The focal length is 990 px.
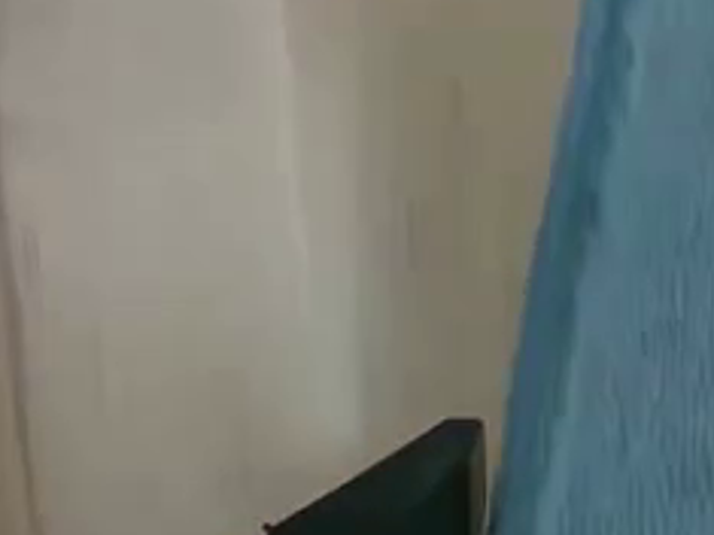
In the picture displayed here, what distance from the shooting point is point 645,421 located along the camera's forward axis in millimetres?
130

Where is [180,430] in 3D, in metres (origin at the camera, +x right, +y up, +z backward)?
(-0.020, -0.019, -0.125)

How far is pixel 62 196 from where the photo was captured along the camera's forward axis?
129 millimetres

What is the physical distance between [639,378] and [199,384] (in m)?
0.057

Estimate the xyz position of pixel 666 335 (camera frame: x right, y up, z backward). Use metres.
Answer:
(0.043, -0.010, -0.132)

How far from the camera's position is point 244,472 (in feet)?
0.411

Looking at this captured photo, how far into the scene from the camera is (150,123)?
131mm

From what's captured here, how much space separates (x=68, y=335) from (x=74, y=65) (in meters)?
0.033

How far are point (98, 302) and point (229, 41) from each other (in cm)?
3.6

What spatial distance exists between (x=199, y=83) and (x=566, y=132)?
48mm

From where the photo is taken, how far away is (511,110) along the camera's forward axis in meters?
0.136

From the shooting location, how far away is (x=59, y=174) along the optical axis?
0.423ft

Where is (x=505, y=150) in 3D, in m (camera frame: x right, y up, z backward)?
(0.021, 0.016, -0.135)

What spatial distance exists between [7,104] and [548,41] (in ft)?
0.225

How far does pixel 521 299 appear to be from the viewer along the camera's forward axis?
13.2 cm

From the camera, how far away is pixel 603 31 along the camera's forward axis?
139 millimetres

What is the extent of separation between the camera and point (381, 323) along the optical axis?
130 millimetres

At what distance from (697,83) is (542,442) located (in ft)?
0.188
